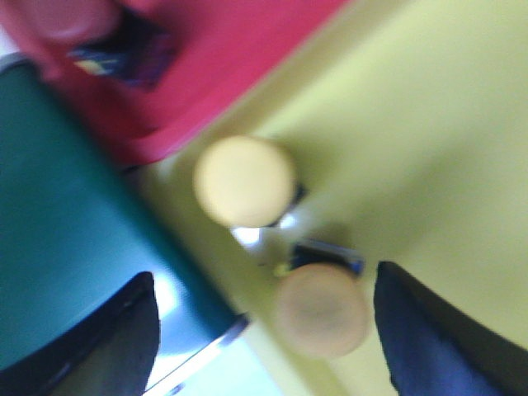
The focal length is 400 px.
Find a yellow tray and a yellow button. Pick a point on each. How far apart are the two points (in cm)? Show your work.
Yellow tray: at (398, 110), depth ≈ 23.0 cm
Yellow button: at (244, 173), depth ≈ 16.4 cm
Offset across the image ≈ 9.2 cm
Depth offset = 23.0 − 16.4 = 6.6 cm
Straight-line distance = √(offset across the image² + depth offset²) = √(9.2² + 6.6²) = 11.3 cm
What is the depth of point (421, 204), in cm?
22.6
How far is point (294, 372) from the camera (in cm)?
22.1
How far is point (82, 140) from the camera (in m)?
0.18
